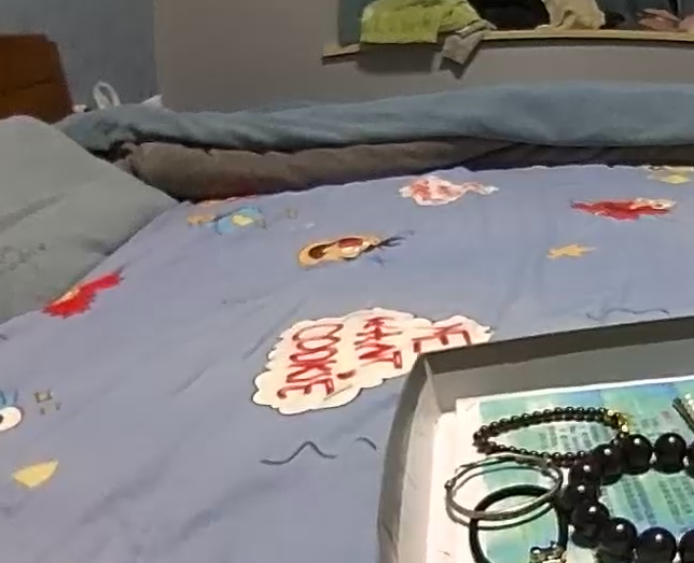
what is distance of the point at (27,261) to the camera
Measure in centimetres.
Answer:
77.7 centimetres.
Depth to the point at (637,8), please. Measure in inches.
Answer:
101.4 inches.
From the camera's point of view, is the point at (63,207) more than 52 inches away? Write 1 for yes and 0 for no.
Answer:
0
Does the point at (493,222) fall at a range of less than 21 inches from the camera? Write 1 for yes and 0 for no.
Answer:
0
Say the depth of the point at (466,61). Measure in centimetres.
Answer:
222.1 centimetres.
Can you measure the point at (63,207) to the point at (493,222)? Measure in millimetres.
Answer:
669 millimetres.
